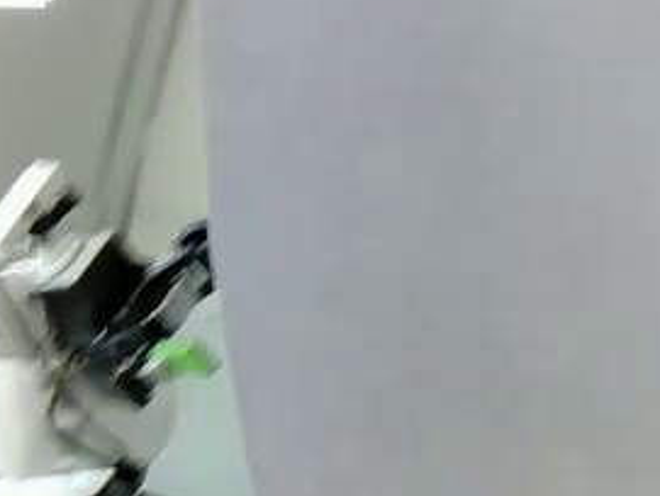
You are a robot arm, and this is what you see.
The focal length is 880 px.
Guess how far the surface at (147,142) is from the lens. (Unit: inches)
Around 185.2in
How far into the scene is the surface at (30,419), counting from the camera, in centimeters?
Around 61.7cm
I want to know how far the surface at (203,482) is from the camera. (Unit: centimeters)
Around 516.1cm
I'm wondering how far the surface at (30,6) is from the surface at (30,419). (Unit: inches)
Around 111.0in
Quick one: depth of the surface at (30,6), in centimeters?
Around 307.6cm
